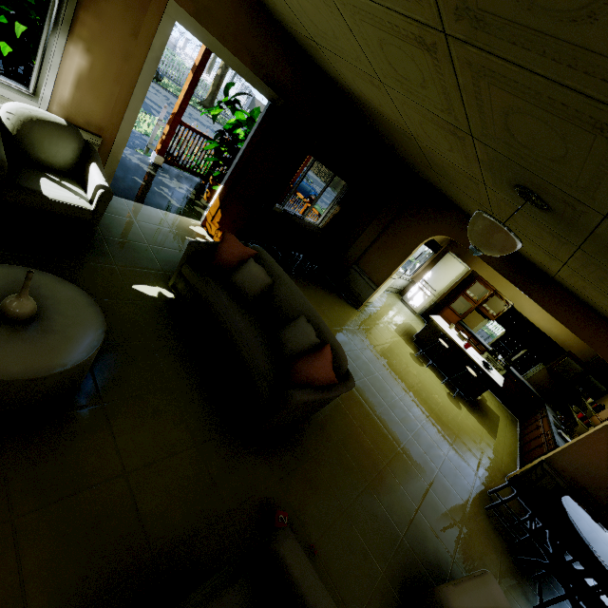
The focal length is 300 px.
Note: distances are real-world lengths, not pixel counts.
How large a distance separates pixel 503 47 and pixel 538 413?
9352 millimetres

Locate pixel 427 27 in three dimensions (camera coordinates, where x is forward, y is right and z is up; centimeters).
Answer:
(148, 60, 135)

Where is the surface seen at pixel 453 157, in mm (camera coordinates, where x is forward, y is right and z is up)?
(3027, 1490, 1462)

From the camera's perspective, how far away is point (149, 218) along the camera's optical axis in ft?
13.7

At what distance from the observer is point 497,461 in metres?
5.50

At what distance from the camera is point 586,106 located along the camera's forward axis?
1174 millimetres

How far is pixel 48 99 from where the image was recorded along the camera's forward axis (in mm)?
2943

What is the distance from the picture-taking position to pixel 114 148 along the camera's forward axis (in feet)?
11.7

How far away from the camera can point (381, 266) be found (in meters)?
6.59

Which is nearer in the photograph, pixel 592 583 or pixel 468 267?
pixel 592 583

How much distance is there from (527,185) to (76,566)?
141 inches

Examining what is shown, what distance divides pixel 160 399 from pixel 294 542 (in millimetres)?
1430

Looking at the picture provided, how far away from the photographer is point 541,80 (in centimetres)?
123

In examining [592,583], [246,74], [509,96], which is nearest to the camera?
[509,96]

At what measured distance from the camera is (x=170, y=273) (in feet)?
11.7

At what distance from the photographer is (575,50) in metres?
1.00

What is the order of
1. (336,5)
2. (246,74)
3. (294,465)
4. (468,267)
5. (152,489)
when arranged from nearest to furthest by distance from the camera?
(152,489)
(336,5)
(294,465)
(246,74)
(468,267)

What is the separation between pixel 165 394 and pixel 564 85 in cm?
287

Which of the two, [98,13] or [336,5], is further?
[98,13]

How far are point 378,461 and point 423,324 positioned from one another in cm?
741

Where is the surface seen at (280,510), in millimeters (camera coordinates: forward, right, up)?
(2164, -166, -1471)

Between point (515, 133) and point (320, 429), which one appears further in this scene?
point (320, 429)

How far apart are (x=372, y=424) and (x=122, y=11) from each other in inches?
199
